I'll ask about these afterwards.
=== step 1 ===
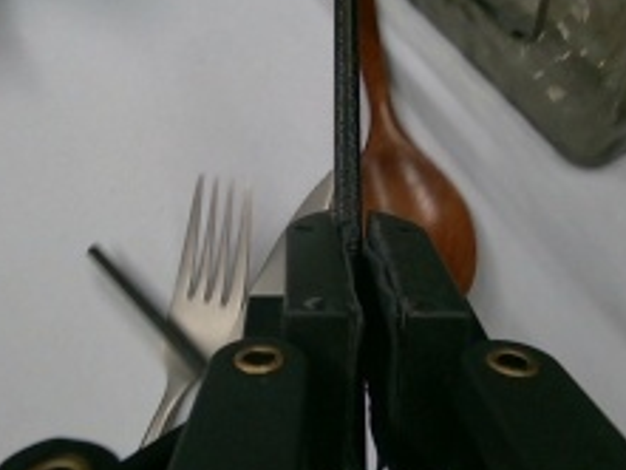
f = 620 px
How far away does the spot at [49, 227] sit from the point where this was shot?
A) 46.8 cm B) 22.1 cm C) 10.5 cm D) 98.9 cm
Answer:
B) 22.1 cm
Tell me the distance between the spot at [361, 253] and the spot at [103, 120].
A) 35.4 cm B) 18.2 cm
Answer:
B) 18.2 cm
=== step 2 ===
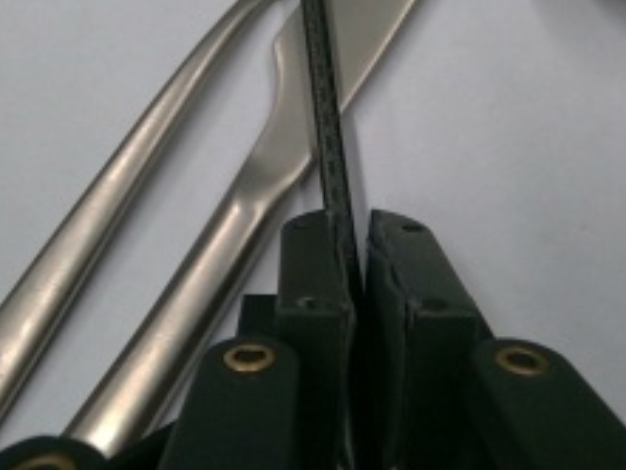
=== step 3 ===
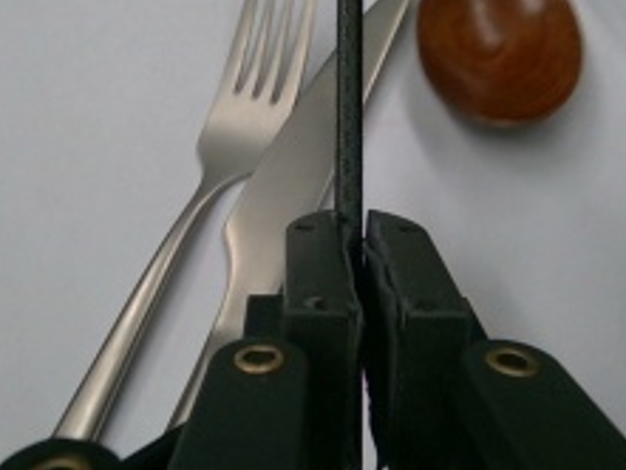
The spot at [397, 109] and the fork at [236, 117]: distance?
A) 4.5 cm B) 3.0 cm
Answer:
A) 4.5 cm
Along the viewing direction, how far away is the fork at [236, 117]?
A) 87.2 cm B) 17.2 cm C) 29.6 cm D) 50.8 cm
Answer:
B) 17.2 cm
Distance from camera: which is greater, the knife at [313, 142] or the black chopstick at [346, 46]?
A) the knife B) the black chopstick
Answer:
A) the knife
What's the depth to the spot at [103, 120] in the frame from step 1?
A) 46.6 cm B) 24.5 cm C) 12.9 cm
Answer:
B) 24.5 cm
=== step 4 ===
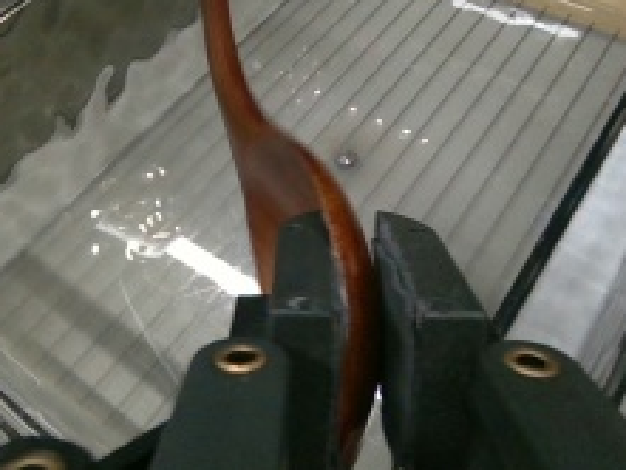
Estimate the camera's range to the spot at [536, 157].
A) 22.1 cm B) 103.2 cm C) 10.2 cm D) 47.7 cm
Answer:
A) 22.1 cm
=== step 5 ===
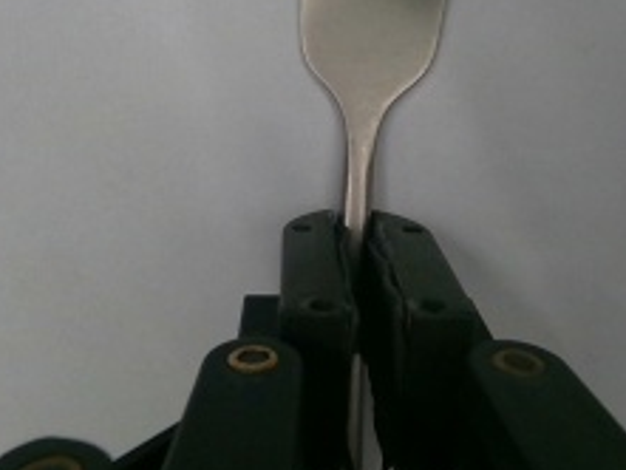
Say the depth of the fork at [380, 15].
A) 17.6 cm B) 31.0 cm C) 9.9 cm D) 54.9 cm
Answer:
C) 9.9 cm
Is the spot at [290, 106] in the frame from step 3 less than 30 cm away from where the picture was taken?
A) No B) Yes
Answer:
B) Yes
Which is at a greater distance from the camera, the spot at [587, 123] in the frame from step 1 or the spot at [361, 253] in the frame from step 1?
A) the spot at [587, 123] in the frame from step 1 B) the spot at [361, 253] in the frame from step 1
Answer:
A) the spot at [587, 123] in the frame from step 1
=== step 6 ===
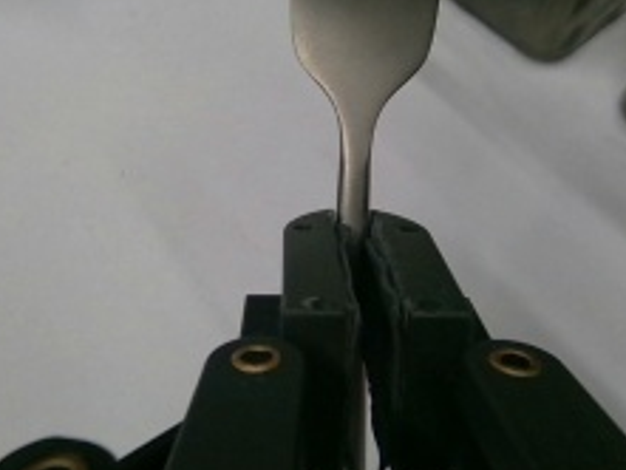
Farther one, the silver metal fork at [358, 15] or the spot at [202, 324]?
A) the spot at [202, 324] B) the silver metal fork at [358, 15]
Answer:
A) the spot at [202, 324]
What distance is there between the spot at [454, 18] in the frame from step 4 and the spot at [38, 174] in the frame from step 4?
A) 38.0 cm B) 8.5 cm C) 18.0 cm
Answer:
C) 18.0 cm
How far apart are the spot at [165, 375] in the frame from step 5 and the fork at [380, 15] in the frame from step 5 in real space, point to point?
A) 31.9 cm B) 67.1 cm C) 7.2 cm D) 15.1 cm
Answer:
C) 7.2 cm
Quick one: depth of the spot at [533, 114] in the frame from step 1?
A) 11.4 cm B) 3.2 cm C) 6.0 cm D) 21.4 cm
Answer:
D) 21.4 cm
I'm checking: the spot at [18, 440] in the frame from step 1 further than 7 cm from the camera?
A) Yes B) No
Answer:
A) Yes
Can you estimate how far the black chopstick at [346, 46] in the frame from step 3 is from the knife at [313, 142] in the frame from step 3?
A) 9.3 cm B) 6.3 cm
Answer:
B) 6.3 cm
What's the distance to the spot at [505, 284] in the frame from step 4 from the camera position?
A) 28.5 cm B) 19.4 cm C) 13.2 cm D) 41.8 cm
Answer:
B) 19.4 cm
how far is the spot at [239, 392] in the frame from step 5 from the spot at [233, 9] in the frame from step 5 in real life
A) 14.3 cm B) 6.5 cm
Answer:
B) 6.5 cm
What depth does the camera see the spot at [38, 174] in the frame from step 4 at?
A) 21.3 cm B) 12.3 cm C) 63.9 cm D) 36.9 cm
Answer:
A) 21.3 cm
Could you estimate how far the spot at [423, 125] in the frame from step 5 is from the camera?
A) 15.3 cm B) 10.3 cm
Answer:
B) 10.3 cm
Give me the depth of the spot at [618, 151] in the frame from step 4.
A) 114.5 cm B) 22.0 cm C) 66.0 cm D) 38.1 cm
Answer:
B) 22.0 cm
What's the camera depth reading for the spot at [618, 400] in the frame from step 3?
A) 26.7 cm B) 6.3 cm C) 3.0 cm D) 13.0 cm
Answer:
D) 13.0 cm
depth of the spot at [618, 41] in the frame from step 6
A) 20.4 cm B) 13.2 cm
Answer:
A) 20.4 cm
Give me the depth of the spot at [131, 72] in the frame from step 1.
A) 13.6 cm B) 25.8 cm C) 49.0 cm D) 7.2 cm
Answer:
B) 25.8 cm
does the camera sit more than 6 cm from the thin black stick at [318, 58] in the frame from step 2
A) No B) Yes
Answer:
B) Yes
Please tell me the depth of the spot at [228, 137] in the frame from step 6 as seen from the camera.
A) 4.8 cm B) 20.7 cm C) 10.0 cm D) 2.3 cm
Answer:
B) 20.7 cm
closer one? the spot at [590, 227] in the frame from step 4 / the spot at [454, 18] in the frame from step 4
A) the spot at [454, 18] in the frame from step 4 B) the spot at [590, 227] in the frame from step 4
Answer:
B) the spot at [590, 227] in the frame from step 4
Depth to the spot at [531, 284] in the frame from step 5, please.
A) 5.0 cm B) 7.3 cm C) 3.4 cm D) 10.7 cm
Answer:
D) 10.7 cm
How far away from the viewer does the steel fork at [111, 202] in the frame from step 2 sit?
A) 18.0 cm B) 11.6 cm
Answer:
B) 11.6 cm
